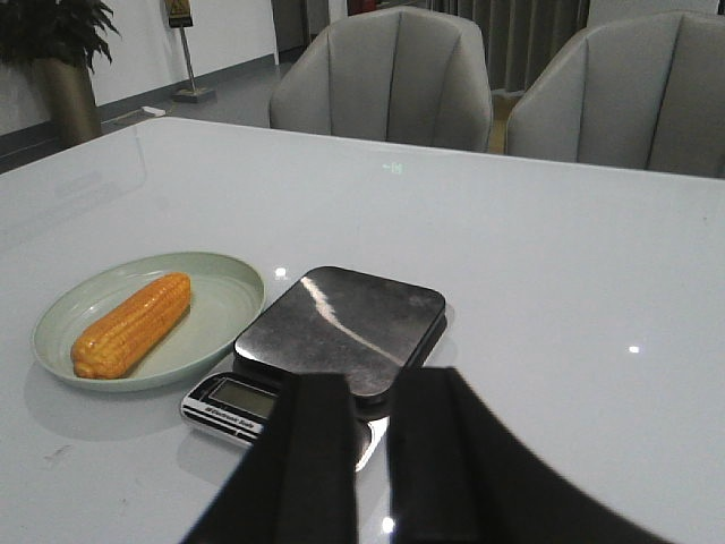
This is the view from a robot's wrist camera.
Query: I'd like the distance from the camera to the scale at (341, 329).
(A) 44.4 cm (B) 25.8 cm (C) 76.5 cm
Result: A
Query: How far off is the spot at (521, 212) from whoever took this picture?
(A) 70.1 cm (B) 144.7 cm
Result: A
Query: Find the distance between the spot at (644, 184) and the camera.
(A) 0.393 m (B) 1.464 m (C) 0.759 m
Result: C
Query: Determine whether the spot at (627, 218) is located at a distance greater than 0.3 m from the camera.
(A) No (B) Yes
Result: B
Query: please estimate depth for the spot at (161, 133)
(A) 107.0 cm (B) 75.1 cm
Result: A
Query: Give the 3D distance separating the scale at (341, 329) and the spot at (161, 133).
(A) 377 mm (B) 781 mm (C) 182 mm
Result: B
